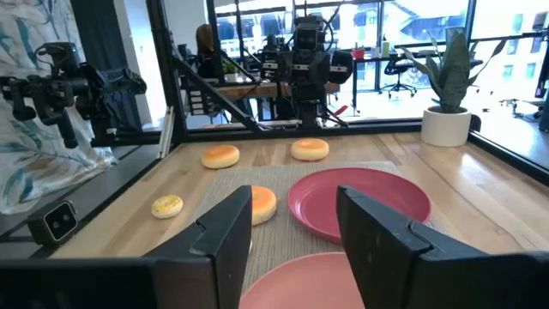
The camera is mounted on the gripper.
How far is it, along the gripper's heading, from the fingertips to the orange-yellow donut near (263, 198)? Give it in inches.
Around 10.6 inches.
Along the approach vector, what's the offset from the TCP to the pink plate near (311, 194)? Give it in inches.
Around 11.9 inches.
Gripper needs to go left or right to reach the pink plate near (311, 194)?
Right.
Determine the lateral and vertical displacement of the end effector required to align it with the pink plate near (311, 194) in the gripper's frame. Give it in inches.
2.0 inches right; 6.5 inches down.
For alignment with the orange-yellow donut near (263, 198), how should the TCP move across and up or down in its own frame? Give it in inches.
1.0 inches left; 6.1 inches down.
